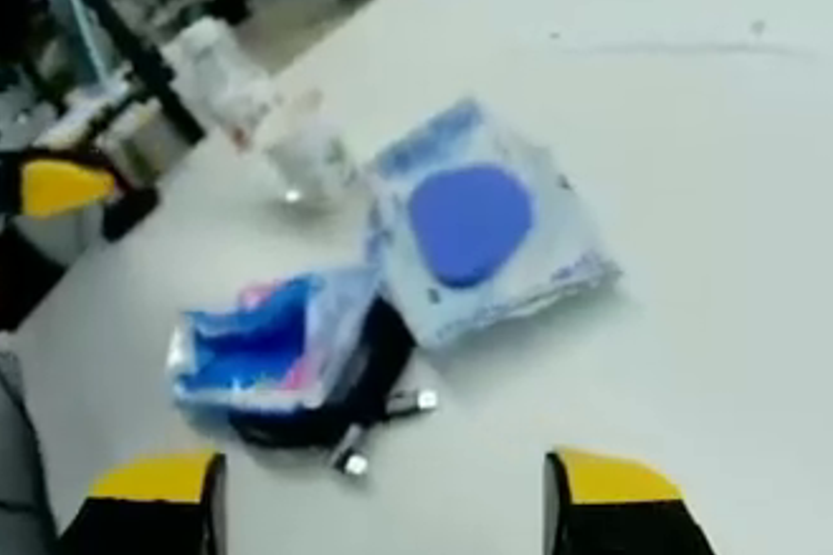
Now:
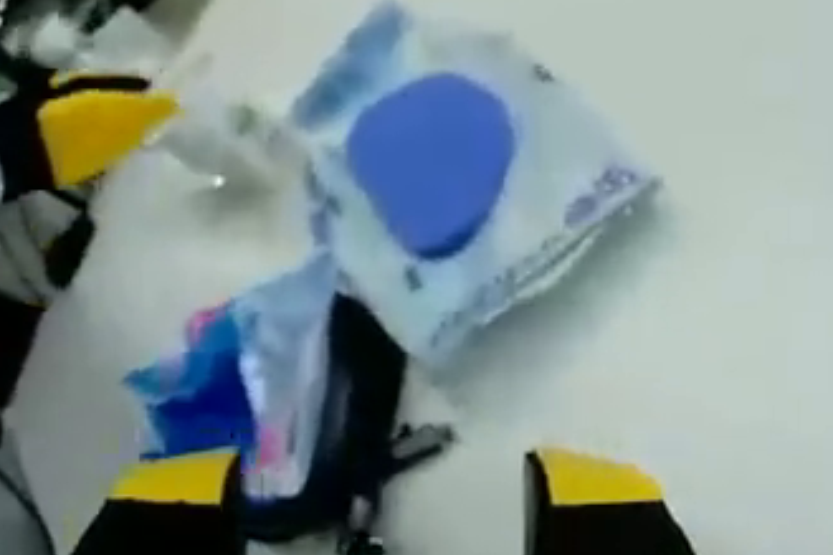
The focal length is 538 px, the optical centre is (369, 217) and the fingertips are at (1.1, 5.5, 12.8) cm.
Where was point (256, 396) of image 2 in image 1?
[309, 335]
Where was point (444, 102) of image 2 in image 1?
[488, 185]
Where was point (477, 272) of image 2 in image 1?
[480, 300]
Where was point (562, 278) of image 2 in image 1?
[535, 314]
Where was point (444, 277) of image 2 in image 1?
[456, 299]
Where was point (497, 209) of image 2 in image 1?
[506, 265]
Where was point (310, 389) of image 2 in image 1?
[342, 346]
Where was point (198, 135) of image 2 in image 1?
[301, 154]
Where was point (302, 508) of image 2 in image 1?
[316, 421]
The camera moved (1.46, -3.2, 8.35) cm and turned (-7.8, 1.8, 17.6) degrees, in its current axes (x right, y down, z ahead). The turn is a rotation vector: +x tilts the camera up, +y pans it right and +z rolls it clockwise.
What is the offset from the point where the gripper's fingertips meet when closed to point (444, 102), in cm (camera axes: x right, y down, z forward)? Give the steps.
In image 1: (488, 185)
Lens distortion: small
Corrected for the turn = (488, 185) rotated by (7.8, -1.8, -17.6) degrees = (446, 79)
Disparity in y = 79 − 102 = -23 px
Pixels from centre = 79 − 217 = -138 px
Depth = (focal length × move down − pixels from centre × move ahead) ÷ disparity = (538 × (-3.2) − (-138) × 8.35) ÷ (-23) = (-1721.6 − (-1152.3)) ÷ (-23) = -569.3 ÷ (-23) = 24.8 cm
Right of the camera ≈ 3.6 cm
Down from the camera ≈ -5.4 cm
Offset = (right, down, depth) − fingertips = (3.6, -5.4, 24.8) − (1.1, 5.5, 12.8) = (2.5, -10.9, 12.0) cm
Between the fingers? no
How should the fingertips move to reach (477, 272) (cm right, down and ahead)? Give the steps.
In image 1: (480, 300)
Lens distortion: small
Corrected for the turn = (480, 300) rotated by (7.8, -1.8, -17.6) degrees = (470, 193)
Disparity in y = 193 − 272 = -79 px
Pixels from centre = 193 − 217 = -24 px
Depth = (focal length × move down − pixels from centre × move ahead) ÷ disparity = (538 × (-3.2) − (-24) × 8.35) ÷ (-79) = (-1721.6 − (-200.4)) ÷ (-79) = -1521.2 ÷ (-79) = 19.3 cm
Right of the camera = (x − centre x) × depth ÷ focal length = (477 − 369) × 19.3 ÷ 538 = 3.9 cm
Down from the camera = (y − centre y) × depth ÷ focal length = (272 − 217) × 19.3 ÷ 538 = 2.0 cm
Offset = (right, down, depth) − fingertips = (3.9, 2.0, 19.3) − (1.1, 5.5, 12.8) = (2.8, -3.5, 6.5) cm
Between the fingers? no
